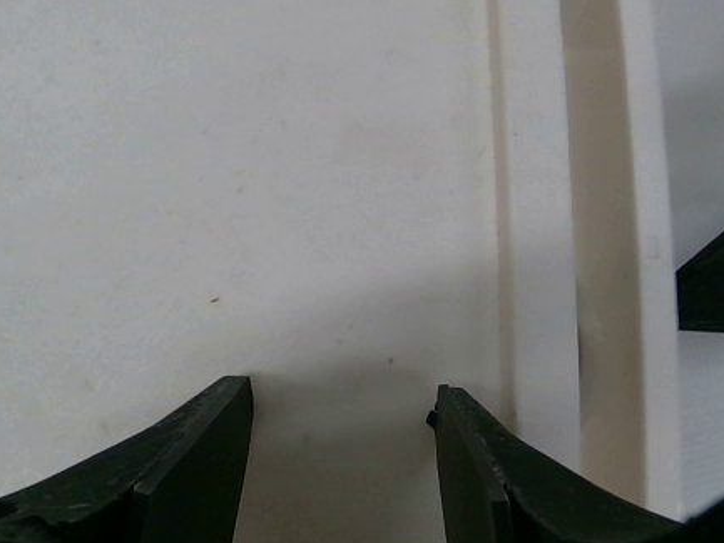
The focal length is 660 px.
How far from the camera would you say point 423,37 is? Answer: 165 mm
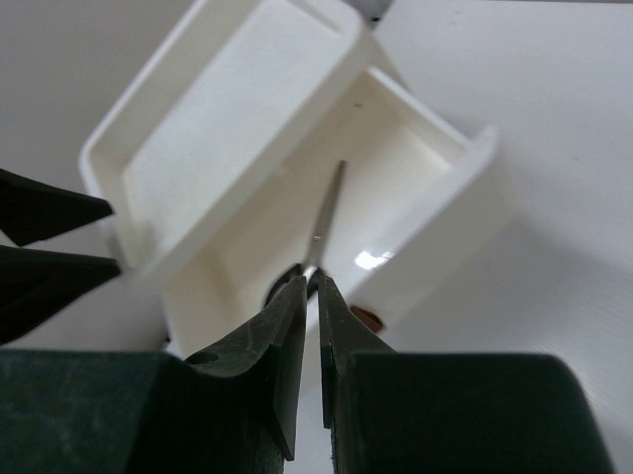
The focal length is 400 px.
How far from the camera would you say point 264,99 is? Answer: 318 mm
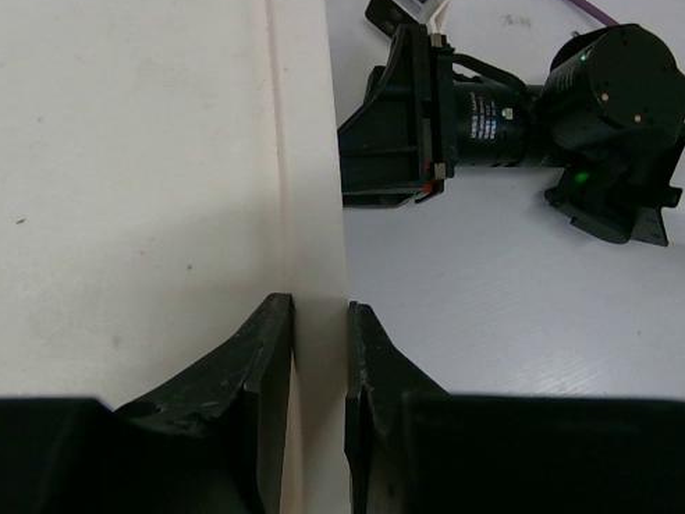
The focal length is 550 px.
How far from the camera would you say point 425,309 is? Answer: 411 mm
